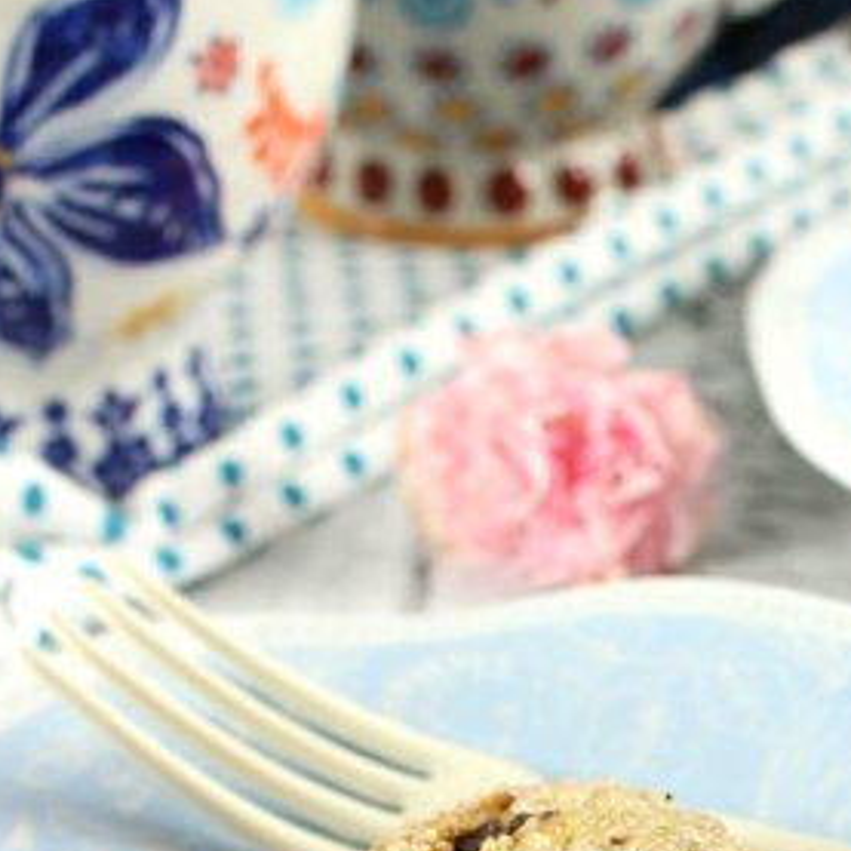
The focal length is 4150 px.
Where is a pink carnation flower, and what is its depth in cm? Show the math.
Position in the image: (560, 462)
Endpoints: (400, 447), (711, 477)
Size in pixels = sqrt((711 - 400)^2 + (477 - 447)^2) = 312 px
Physical size: about 5.5 cm
Depth = focal length * physical size / size in pixels = 4150 * 5.5 / 312 = 73.2 cm
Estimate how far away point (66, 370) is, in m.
0.725
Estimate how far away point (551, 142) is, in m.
0.852
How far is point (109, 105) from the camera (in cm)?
69.2
